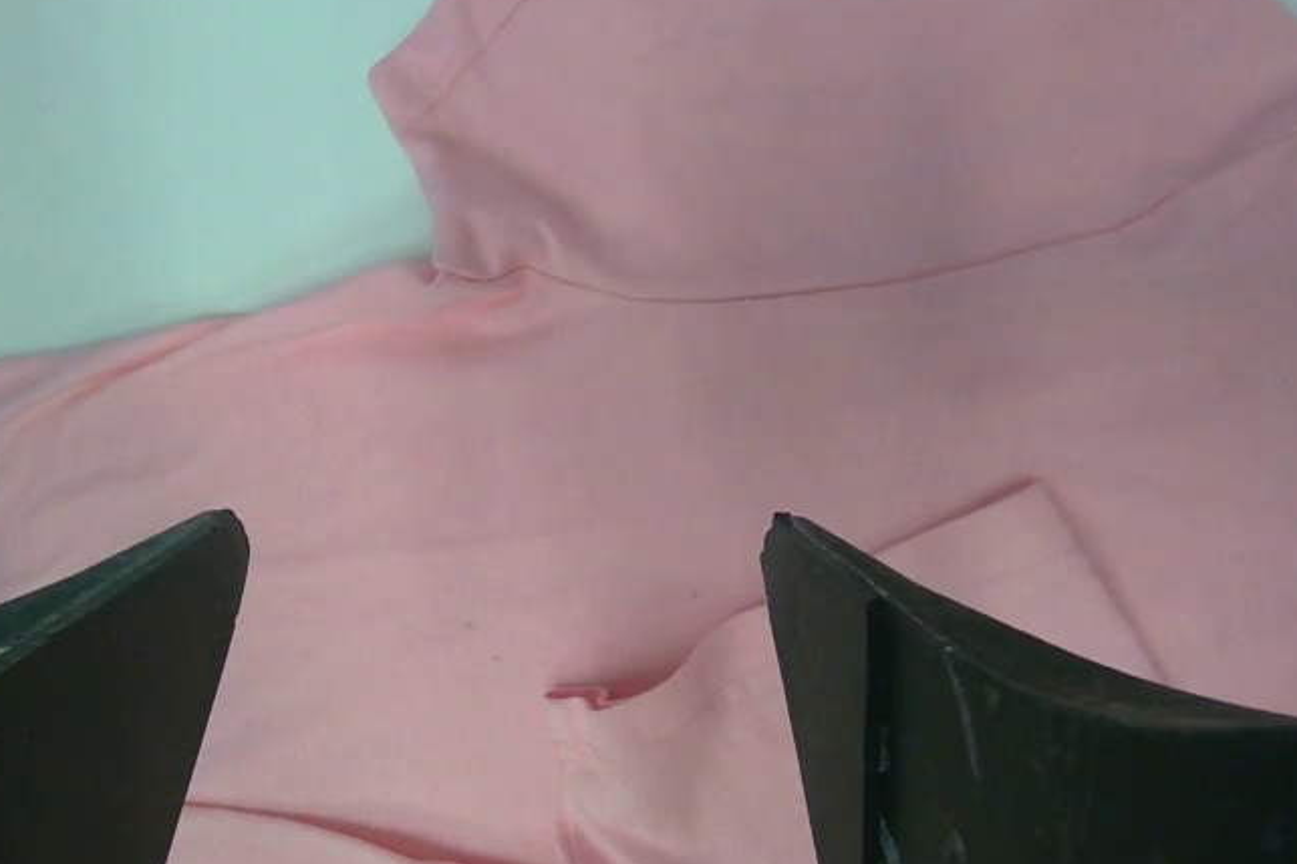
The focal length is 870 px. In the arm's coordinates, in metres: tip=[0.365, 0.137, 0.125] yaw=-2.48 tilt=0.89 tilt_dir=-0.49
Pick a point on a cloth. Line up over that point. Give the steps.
Cloth: pixel (911, 234)
Where the gripper would land: (681, 464)
Offset right in the image: about 0.058 m
Offset up in the image: about 0.060 m
Image right, in the arm's axes = (cos(yaw), sin(yaw)) = (cos(-2.48), sin(-2.48)) = (-0.789, -0.614)
Image up, in the arm's axes = (-sin(yaw), cos(yaw)) = (0.614, -0.789)
Move = offset right * image right + offset up * image up = 0.058 * (-0.789, -0.614) + 0.060 * (0.614, -0.789) = (-0.009, -0.083) m
Goal = tip + move = (0.365, 0.137) + (-0.009, -0.083) = (0.356, 0.054) m
Length of the move = sqrt((-0.009)^2 + (-0.083)^2) = 0.083 m
Lined up before the move (within 0.02 m)? 0.083 >= 0.02, so no
